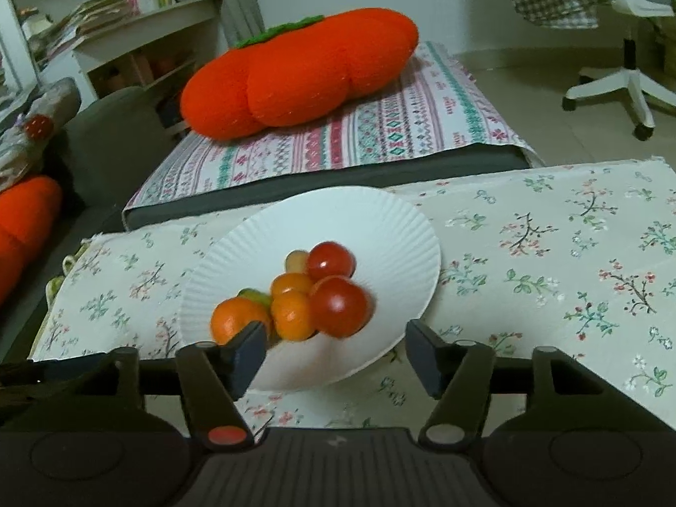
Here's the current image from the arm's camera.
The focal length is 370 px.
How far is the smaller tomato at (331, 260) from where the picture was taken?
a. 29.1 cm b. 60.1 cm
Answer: a.
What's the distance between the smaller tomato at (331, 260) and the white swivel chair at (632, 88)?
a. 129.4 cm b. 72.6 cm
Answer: a.
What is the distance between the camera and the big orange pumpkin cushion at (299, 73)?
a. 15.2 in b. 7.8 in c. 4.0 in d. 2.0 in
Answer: a.
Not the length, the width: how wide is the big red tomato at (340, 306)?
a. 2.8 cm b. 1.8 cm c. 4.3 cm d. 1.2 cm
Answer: c.
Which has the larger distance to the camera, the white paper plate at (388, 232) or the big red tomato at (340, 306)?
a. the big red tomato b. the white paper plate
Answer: b.
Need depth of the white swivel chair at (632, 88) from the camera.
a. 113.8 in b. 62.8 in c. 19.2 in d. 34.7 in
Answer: d.
